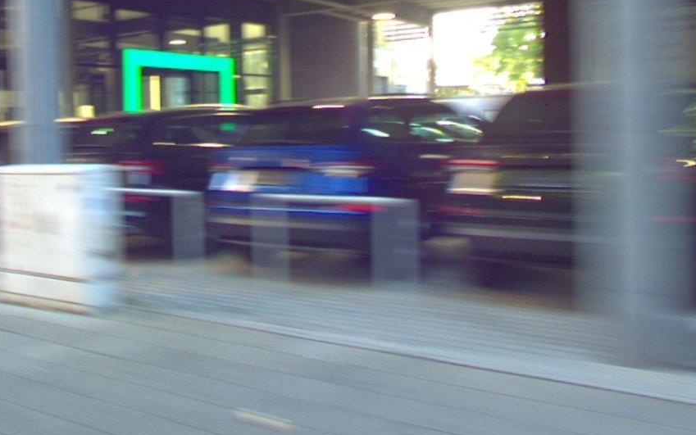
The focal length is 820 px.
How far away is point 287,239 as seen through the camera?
7214mm

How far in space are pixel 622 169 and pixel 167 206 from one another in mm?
4838

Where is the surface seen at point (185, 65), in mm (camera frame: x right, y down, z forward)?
(-4015, -3694, 19966)

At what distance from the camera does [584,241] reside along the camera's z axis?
5.97 metres

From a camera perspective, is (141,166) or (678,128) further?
(141,166)

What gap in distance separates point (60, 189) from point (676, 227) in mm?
4064

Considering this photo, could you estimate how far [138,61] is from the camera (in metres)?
18.4

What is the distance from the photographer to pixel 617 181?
490 cm

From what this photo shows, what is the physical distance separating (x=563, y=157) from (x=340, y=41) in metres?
22.7

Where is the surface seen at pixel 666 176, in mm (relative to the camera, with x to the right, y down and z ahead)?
(1630, -226, 4785)

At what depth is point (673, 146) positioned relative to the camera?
4767 millimetres

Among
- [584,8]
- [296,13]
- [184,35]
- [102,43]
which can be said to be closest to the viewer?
[584,8]

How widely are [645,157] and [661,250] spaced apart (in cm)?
48

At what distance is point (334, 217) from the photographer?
6879mm

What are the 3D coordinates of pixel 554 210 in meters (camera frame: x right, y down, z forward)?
(1.34, -0.06, 5.94)

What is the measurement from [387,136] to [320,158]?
0.66m

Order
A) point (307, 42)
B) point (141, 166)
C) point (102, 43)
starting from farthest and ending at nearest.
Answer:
point (102, 43) > point (307, 42) > point (141, 166)

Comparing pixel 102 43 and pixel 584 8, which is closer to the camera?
pixel 584 8

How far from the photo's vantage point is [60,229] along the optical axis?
6069mm

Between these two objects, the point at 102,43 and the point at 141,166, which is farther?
the point at 102,43

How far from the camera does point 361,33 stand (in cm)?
2901

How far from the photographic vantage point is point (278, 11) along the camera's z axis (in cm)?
2382

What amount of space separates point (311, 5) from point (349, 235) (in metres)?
17.6
